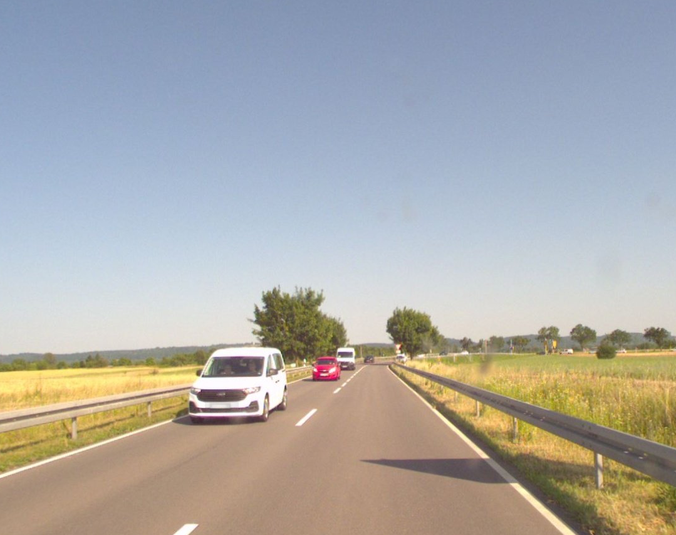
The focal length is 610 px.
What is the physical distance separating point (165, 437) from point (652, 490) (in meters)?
8.85

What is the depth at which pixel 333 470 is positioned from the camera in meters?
7.87

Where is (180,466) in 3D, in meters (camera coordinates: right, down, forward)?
(-2.25, 2.82, 8.47)

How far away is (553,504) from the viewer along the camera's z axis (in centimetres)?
593

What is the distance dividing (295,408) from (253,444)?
729 cm

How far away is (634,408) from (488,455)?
4.21 m

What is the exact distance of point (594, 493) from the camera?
591 centimetres

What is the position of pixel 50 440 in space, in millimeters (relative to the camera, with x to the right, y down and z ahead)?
(-5369, 3213, 11251)

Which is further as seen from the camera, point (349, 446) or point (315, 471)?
point (349, 446)

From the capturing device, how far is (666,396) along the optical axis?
35.6 ft

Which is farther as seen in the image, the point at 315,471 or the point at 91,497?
the point at 315,471

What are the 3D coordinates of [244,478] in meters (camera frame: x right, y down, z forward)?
(-1.19, 2.64, 7.48)

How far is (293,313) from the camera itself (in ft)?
224

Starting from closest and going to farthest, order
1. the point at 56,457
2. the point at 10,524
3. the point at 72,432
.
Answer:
the point at 10,524
the point at 56,457
the point at 72,432

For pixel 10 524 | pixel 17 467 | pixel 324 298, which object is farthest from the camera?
pixel 324 298

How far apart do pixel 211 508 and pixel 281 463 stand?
2.55m

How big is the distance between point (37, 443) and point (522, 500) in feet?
29.2

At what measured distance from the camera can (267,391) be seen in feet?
48.8

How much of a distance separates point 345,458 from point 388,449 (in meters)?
1.10

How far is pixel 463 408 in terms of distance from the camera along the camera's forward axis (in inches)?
639

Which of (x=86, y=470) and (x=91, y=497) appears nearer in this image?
(x=91, y=497)

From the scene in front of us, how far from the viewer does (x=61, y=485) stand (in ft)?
24.5

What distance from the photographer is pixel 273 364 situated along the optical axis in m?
16.2
